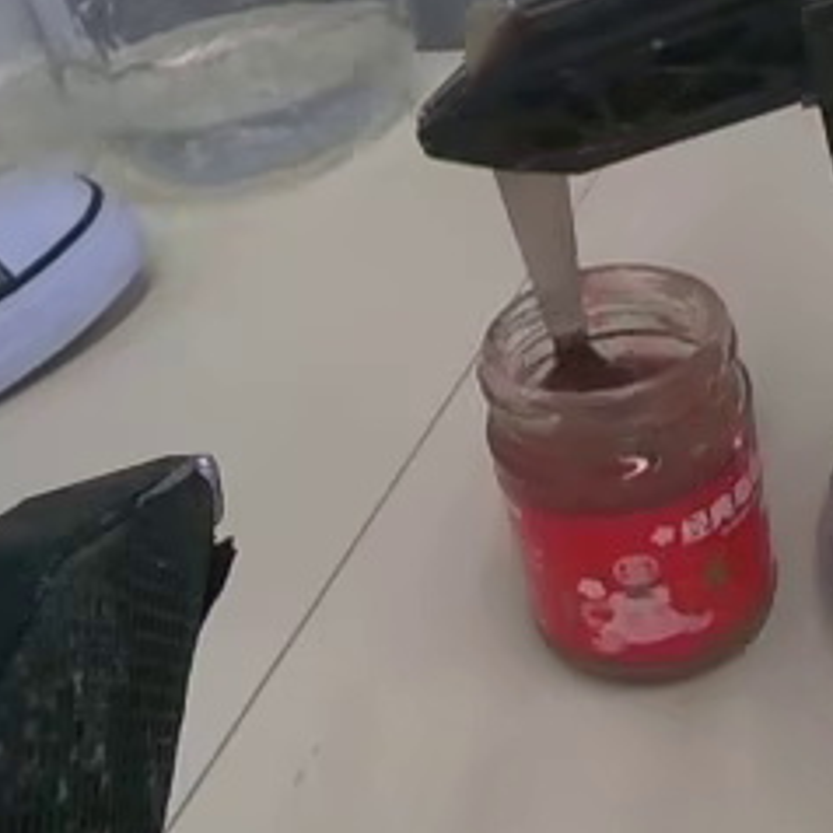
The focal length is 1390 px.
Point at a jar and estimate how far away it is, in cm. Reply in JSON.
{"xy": [628, 456], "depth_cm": 26.0}
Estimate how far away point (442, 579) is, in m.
0.346
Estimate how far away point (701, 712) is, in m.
0.294
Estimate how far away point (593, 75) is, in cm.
22.7
